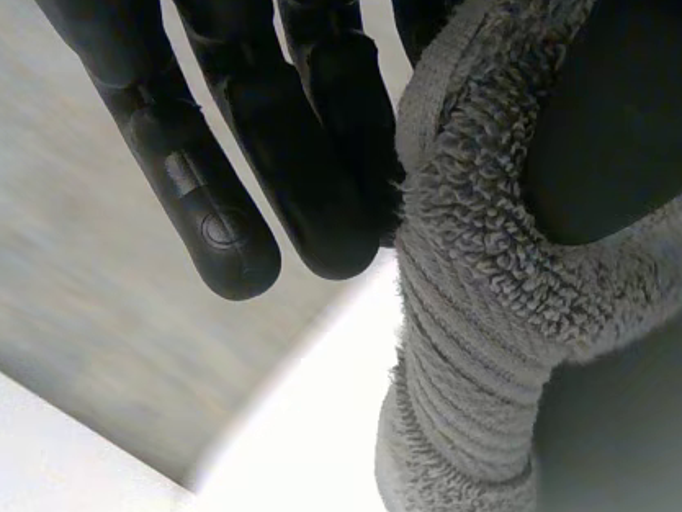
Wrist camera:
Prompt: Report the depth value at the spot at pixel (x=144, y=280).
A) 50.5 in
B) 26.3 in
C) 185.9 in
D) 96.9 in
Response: B) 26.3 in

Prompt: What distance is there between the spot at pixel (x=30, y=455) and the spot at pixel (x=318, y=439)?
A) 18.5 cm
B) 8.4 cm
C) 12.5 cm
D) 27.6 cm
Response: D) 27.6 cm

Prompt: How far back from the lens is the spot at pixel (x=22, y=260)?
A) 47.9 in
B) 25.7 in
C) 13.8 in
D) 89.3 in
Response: B) 25.7 in

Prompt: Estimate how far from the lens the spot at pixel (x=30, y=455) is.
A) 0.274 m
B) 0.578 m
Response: B) 0.578 m

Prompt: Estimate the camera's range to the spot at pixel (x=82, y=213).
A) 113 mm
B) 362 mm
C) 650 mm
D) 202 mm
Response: C) 650 mm

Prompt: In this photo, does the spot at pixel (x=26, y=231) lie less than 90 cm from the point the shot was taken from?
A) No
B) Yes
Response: B) Yes

